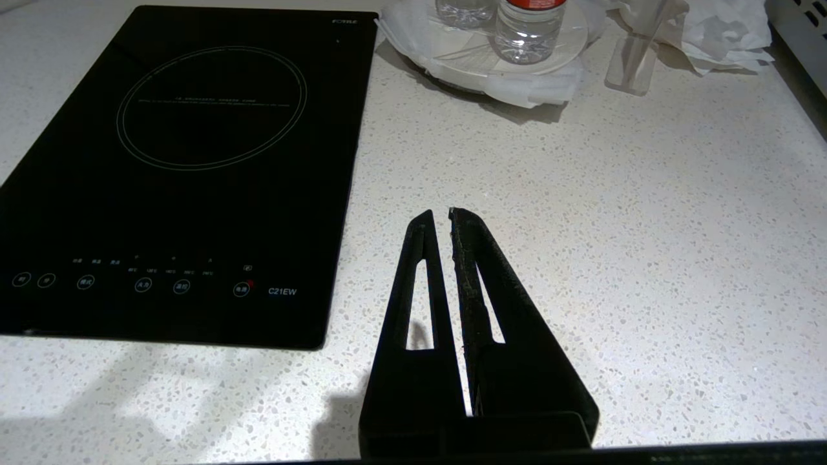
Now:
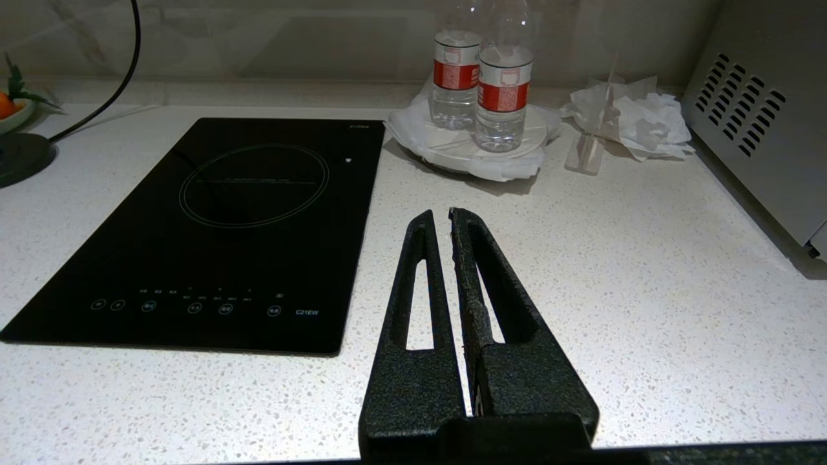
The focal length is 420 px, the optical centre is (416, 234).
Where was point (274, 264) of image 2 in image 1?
[240, 223]
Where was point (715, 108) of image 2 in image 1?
[817, 2]
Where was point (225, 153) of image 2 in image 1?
[174, 60]
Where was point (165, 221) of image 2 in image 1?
[101, 160]
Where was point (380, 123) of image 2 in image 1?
[371, 18]
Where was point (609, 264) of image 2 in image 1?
[656, 223]
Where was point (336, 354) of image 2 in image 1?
[319, 347]
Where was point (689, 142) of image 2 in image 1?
[767, 48]
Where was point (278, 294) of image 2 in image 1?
[247, 266]
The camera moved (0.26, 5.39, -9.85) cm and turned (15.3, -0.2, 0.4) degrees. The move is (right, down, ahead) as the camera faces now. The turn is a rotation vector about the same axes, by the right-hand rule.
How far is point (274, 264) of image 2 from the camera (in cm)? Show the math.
Same point in image 1: (240, 223)
Lens distortion: small
Corrected for the turn = (240, 223) rotated by (-15.3, 0.2, -0.4) degrees = (237, 338)
Shift in y = 338 - 264 = 74 px
Pixels from centre = 338 - 234 = 104 px
Depth = (focal length × move down - pixels from centre × move ahead) / shift = (420 × 5.39 - 104 × (-9.85)) / 74 = (2263.8 - (-1024.4)) / 74 = 3288.2 / 74 = 44.4 cm
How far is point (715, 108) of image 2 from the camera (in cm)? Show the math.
Same point in image 1: (817, 2)
Lens distortion: small
Corrected for the turn = (817, 2) rotated by (-15.3, 0.2, -0.4) degrees = (778, 129)
Shift in x = 778 - 715 = 63 px
Pixels from centre = 778 - 416 = 362 px
Depth = (focal length × move right - pixels from centre × move ahead) / shift = (420 × 0.26 - 362 × (-9.85)) / 63 = (109.2 - (-3565.7)) / 63 = 3674.9 / 63 = 58.3 cm
